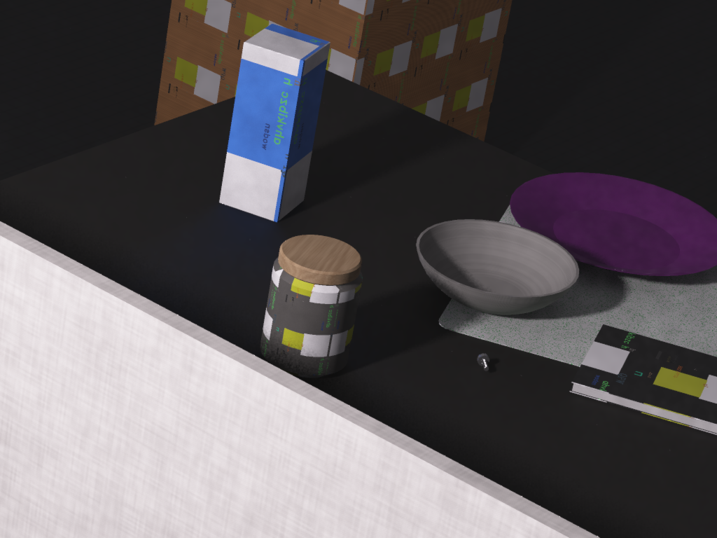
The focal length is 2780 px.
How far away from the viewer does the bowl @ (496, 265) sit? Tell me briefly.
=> The range from the camera to the bowl @ (496, 265) is 2.95 m.
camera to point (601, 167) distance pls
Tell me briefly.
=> In this image, the depth of point (601, 167) is roughly 5.54 m.
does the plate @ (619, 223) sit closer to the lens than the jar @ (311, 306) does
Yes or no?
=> No.
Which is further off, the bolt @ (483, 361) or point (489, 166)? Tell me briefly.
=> Between the bolt @ (483, 361) and point (489, 166), the more distant from the lens is point (489, 166).
